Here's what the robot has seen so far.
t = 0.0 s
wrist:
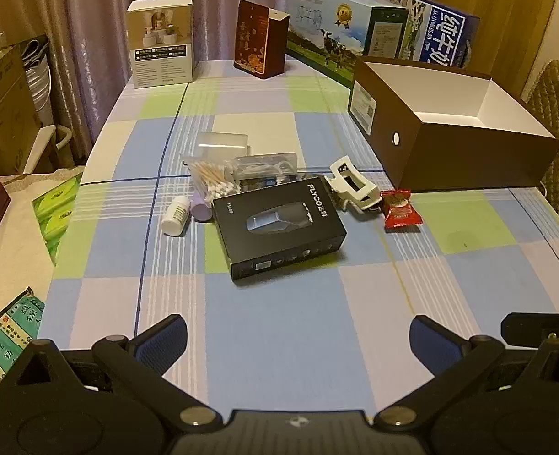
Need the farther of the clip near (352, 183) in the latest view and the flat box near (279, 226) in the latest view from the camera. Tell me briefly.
The clip.

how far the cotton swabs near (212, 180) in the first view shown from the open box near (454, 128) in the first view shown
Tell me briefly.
Roughly 12.8 in in a straight line.

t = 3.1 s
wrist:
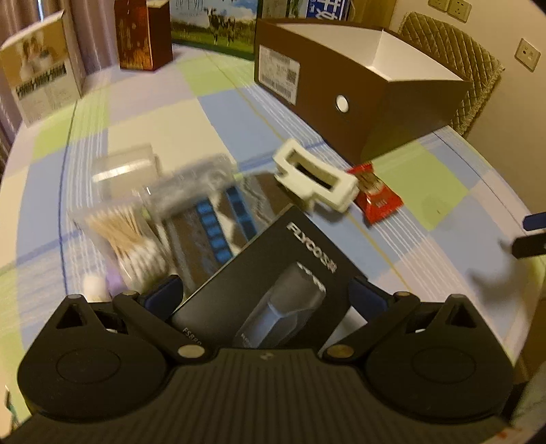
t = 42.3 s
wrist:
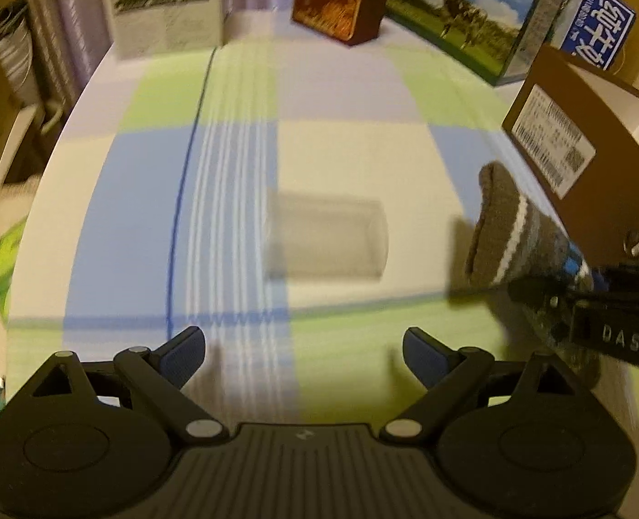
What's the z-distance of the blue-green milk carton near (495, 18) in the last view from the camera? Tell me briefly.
About 12.3 in from the camera.

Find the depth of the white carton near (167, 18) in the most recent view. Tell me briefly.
Maybe 10.9 in.

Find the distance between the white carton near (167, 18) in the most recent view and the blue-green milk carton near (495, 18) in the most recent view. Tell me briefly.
Roughly 15.7 in in a straight line.

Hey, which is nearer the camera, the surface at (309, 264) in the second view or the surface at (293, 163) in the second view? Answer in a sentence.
I'd say the surface at (309, 264) in the second view.

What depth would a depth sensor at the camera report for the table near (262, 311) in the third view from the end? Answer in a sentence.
It's roughly 13.4 in from the lens.

